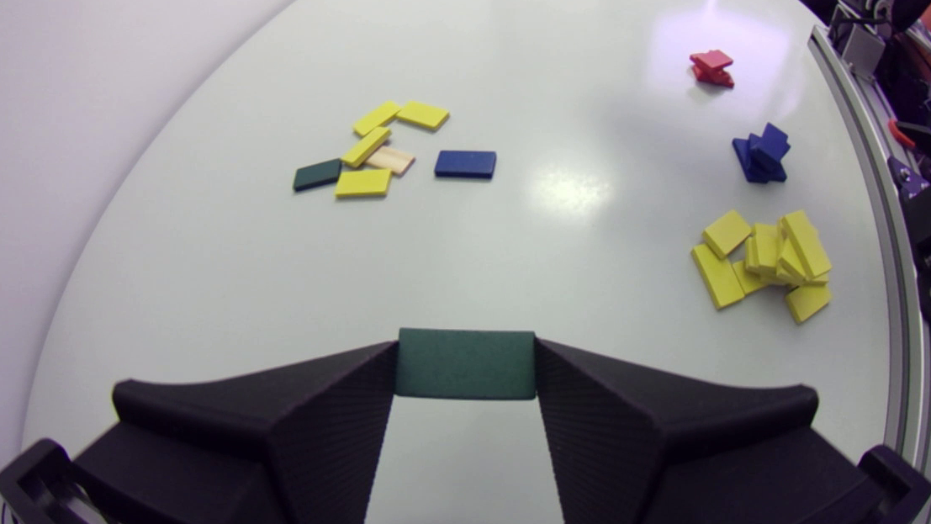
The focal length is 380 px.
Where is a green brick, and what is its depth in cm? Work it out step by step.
Pixel: (458, 364)
Opposite edges: (465, 399), (467, 331)
Size in the image = √((467 − 465)² + (399 − 331)²) = 68 px
Real size ≈ 2.6 cm
Distance = focal length × real size ÷ size in the image = 380 × 2.6 ÷ 68 = 14.5 cm
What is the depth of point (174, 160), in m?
0.376
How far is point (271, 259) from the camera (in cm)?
26.3
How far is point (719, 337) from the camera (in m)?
0.181
